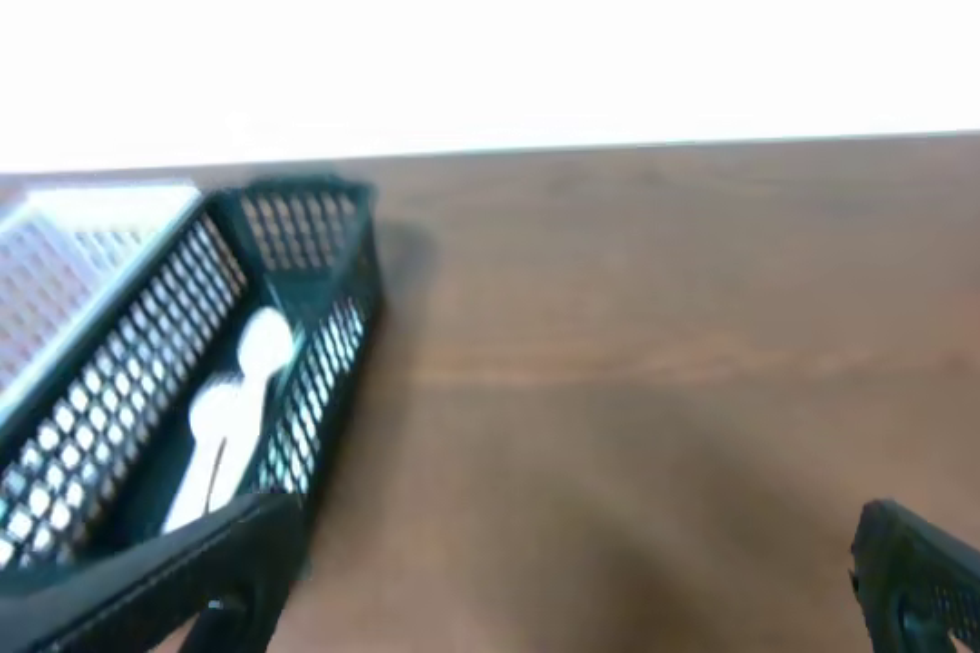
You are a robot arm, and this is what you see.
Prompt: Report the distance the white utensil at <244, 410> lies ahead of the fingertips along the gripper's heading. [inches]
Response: 9.4

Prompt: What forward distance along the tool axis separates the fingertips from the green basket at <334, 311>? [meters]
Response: 0.250

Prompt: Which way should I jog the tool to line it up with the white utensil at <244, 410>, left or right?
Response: left

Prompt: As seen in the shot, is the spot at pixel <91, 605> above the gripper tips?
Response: no

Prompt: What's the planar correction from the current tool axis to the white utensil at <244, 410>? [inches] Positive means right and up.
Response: [-8.2, -5.2]

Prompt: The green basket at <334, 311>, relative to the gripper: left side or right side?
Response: left

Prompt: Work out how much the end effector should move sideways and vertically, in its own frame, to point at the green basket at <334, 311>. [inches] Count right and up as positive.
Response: [-5.7, -2.7]

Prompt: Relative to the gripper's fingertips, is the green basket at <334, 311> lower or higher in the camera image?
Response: higher

